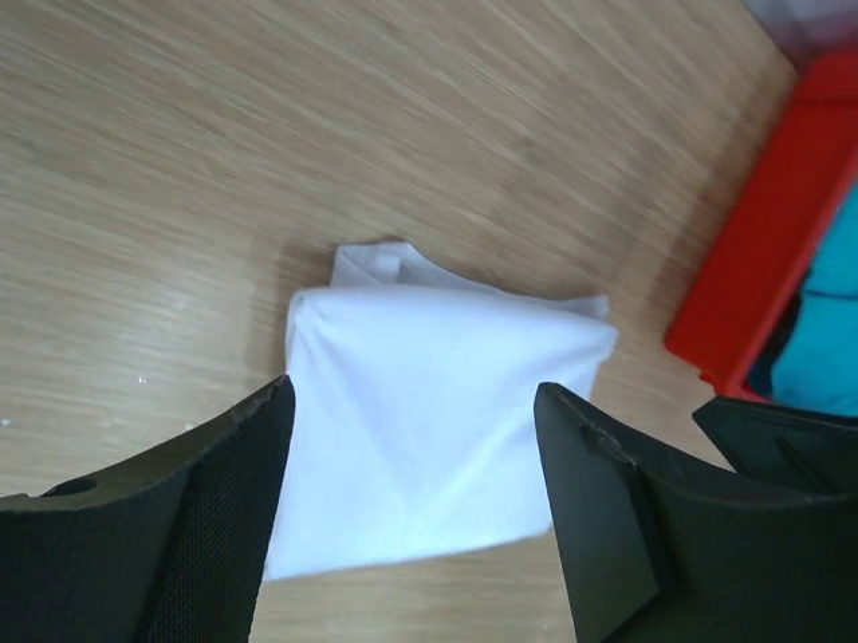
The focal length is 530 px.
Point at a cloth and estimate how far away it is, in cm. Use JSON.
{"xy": [418, 365], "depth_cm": 29.3}
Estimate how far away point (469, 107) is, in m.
0.300
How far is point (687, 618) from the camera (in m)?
0.071
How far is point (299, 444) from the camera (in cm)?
27.5
